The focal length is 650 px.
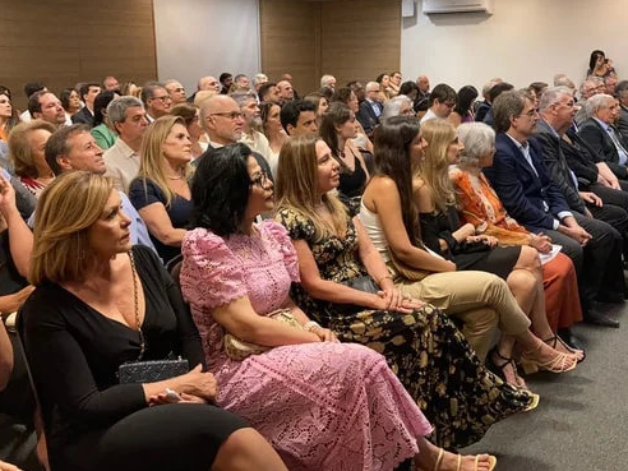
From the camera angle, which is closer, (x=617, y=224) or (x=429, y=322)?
(x=429, y=322)

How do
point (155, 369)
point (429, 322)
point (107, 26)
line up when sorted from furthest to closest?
point (107, 26)
point (429, 322)
point (155, 369)

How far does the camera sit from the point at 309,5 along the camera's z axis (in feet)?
42.6

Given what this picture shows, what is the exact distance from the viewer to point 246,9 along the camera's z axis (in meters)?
11.7

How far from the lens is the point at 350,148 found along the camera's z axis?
14.3ft

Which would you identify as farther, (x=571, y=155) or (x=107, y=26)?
(x=107, y=26)

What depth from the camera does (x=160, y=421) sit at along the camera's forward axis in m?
1.55

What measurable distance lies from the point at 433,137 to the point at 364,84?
32.8ft

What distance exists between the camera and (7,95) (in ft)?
19.1

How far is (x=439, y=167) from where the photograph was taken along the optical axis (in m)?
2.97

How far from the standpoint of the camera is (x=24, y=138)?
9.93 ft

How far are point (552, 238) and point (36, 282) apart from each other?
267 centimetres

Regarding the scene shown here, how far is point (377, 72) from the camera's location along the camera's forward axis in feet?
41.4

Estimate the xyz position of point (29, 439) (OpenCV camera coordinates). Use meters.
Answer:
(-1.10, 0.79, 2.57)

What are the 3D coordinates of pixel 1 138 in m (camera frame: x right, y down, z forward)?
(-2.62, -0.82, 5.57)

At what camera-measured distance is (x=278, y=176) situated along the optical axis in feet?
8.23

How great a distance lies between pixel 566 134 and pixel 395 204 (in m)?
2.38

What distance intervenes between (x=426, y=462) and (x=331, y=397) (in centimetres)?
52

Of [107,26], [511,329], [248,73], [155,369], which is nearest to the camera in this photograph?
[155,369]

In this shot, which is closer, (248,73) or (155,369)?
(155,369)

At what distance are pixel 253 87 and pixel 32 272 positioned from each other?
895 centimetres

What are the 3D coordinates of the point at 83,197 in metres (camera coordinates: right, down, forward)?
(-0.58, -0.10, 1.68)

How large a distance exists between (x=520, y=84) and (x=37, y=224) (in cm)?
1068
